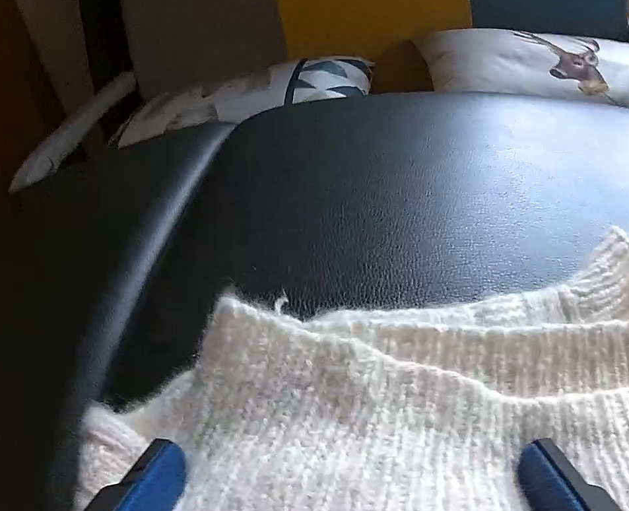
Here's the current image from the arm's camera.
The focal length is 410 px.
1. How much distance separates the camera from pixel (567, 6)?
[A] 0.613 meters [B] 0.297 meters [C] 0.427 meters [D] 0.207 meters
[A]
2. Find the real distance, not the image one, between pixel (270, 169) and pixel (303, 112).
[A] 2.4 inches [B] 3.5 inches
[B]
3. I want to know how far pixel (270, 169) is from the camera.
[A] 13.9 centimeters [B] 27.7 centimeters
[B]
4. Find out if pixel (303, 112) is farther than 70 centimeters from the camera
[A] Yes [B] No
[B]
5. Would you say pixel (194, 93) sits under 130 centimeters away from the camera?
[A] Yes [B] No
[A]
